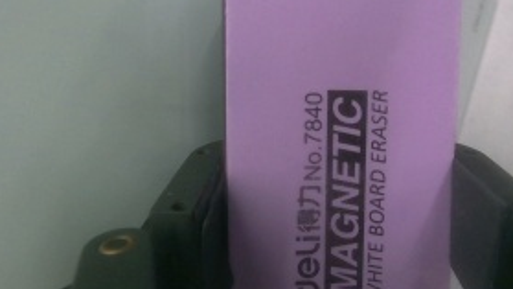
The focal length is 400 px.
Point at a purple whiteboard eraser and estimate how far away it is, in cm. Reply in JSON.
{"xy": [344, 2], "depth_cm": 8.3}
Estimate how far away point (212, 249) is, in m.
0.07
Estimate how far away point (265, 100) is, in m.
0.08
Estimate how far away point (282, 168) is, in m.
0.08
